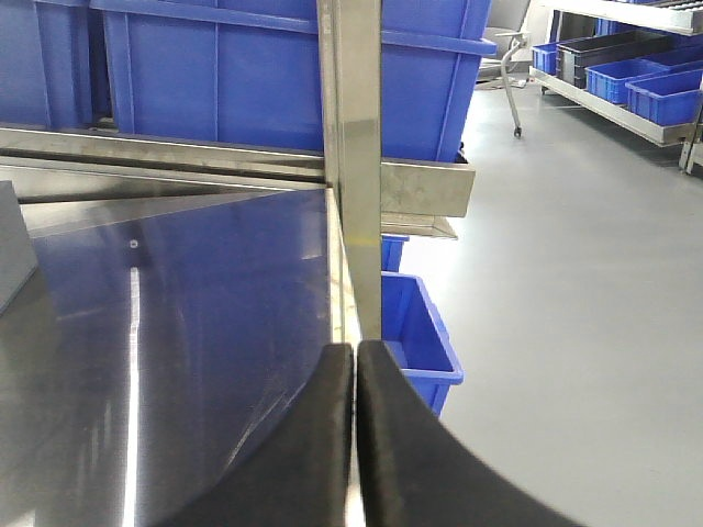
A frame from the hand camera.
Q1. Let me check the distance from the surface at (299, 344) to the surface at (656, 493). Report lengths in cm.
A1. 111.8 cm

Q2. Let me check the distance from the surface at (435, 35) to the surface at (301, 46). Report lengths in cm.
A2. 16.1 cm

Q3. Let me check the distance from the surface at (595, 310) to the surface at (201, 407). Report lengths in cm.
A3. 167.6 cm

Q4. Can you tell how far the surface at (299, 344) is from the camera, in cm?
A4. 37.0 cm

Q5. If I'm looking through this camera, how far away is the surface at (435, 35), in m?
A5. 0.655 m

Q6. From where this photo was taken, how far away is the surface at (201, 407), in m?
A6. 0.317 m

